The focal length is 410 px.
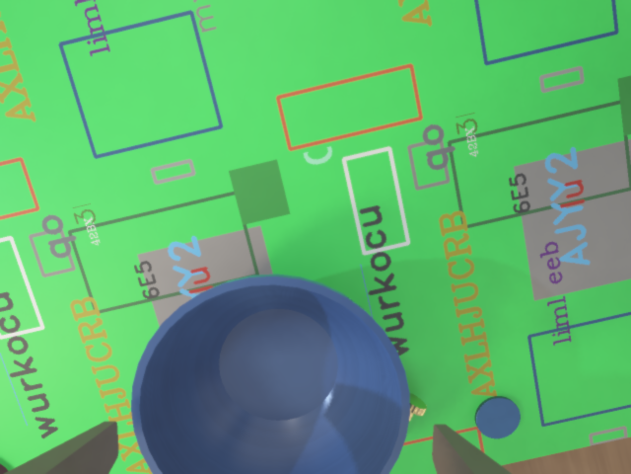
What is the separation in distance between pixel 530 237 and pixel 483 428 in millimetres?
90

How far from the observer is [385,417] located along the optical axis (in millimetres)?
158

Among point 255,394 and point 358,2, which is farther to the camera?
point 255,394

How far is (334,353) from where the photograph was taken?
0.586ft

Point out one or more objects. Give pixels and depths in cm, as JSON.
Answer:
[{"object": "bowl", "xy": [270, 384], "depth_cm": 18.1}, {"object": "coin", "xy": [497, 417], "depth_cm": 18.7}]

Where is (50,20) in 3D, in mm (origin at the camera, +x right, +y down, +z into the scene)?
(-104, -85, 160)

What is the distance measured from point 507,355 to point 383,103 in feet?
0.412

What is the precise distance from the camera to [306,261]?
0.176 metres

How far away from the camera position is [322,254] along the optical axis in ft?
0.577

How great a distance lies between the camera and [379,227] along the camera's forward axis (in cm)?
17.5

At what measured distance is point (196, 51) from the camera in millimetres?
162

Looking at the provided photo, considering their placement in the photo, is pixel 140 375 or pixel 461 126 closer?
pixel 140 375

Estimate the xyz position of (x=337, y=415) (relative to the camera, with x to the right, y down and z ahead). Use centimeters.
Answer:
(1.0, 7.8, 17.7)

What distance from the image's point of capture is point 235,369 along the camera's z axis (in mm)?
179

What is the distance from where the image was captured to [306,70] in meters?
0.164

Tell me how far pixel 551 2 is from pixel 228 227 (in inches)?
6.28

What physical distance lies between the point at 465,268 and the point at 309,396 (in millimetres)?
90

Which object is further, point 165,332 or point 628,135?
point 628,135
